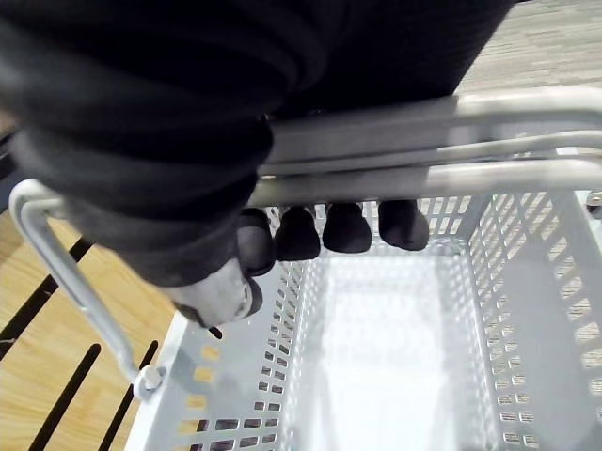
Estimate how far from the lens the point at <370, 337> is. (in millimetres) No need to be exact.
approx. 331 mm
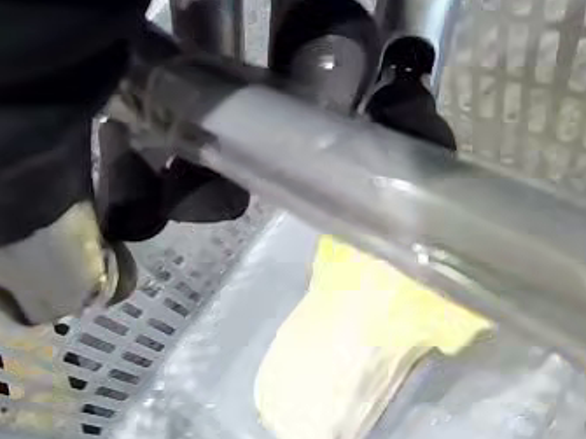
Estimate how far from the lens the point at <247, 172> is. (in millimetres) No need to be exact.
approx. 76 mm
